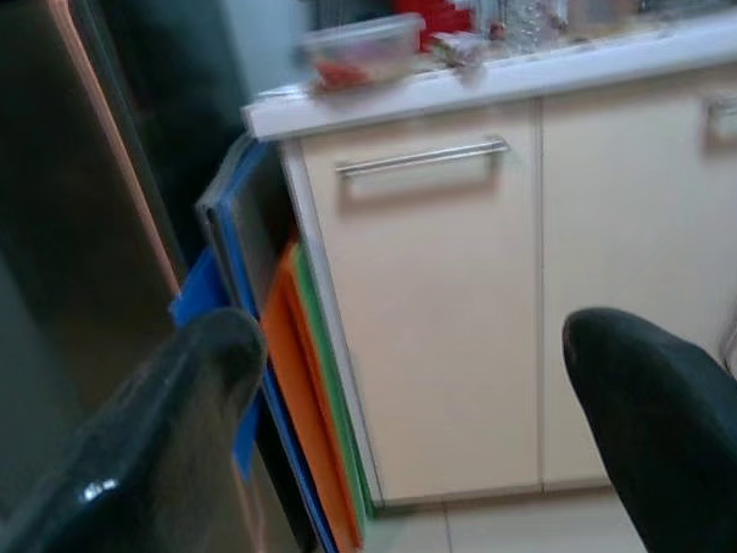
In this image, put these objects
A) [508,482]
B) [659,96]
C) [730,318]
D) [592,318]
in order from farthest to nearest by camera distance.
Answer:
[508,482]
[730,318]
[659,96]
[592,318]

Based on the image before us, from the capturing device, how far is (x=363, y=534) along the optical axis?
90.9 centimetres

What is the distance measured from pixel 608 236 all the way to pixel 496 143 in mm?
206

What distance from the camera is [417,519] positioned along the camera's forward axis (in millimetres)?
925

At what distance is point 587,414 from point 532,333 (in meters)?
0.67

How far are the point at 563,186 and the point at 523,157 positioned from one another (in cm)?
6.8

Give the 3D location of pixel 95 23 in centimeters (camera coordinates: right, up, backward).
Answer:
(-28.3, 26.3, -51.2)

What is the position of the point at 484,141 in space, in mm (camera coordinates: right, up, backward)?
(141, 164, -600)

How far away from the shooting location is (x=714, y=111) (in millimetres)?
580

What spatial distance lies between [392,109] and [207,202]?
0.770 ft

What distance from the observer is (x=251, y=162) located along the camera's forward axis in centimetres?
60.0

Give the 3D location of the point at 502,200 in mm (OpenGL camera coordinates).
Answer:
(173, 98, -635)

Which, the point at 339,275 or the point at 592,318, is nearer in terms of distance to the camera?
the point at 592,318

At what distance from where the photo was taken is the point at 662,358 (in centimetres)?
7.5

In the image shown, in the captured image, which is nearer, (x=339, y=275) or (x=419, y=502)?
(x=339, y=275)

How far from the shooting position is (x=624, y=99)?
22.71 inches

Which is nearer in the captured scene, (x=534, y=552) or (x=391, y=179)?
(x=391, y=179)

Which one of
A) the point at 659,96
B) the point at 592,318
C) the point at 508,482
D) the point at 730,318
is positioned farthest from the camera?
the point at 508,482

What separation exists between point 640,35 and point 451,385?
1.723ft

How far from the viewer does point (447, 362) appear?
75.4cm

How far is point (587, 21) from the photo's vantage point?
0.60 metres

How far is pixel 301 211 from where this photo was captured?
0.65m
